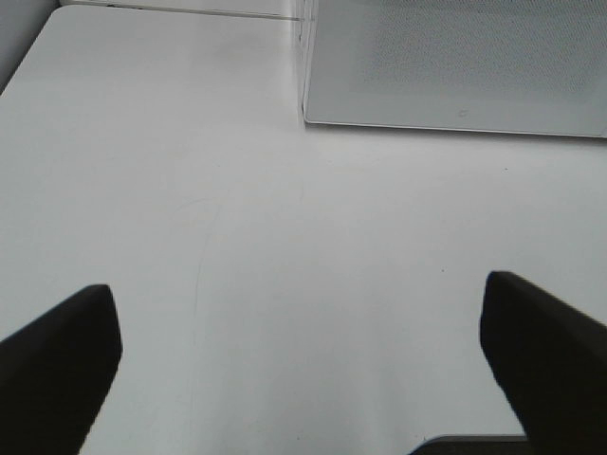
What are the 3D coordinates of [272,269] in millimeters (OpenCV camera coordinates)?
(-26, 55, 411)

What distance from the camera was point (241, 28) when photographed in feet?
2.193

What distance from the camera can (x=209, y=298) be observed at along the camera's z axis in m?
0.388

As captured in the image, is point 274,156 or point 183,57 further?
point 183,57

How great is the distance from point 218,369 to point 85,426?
0.841ft

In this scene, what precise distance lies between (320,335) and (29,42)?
0.543 metres

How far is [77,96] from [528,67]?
0.494m

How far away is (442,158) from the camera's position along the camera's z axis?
519 mm

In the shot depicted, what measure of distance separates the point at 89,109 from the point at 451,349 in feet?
1.478

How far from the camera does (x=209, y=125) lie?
0.530m

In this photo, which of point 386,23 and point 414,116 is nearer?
point 386,23

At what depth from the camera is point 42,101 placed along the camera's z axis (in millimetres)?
534

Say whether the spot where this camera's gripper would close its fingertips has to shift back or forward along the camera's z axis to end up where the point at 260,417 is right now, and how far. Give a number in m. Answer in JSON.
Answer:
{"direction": "forward", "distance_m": 0.210}

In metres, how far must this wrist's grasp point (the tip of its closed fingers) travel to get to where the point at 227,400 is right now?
0.247

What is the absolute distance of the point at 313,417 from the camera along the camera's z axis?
13.13 inches

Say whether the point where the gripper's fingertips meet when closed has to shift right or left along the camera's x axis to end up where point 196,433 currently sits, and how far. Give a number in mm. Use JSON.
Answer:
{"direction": "left", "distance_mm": 71}

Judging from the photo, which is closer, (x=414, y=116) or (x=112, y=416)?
(x=112, y=416)

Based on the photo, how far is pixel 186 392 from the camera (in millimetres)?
338

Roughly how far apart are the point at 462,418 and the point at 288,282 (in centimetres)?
16.6

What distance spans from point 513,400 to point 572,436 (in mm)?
22

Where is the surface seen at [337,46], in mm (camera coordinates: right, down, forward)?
(34, -154, 451)

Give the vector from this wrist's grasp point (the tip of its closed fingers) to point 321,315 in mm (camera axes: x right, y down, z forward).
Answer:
(17, 58, 265)

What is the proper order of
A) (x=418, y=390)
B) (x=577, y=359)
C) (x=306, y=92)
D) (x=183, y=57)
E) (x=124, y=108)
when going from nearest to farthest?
(x=577, y=359), (x=418, y=390), (x=306, y=92), (x=124, y=108), (x=183, y=57)

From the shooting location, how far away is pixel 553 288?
419 mm

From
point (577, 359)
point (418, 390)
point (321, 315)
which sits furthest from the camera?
point (321, 315)

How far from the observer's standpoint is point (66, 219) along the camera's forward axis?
430 millimetres

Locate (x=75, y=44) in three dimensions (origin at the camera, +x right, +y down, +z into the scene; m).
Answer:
(-0.293, -0.211, 0.613)
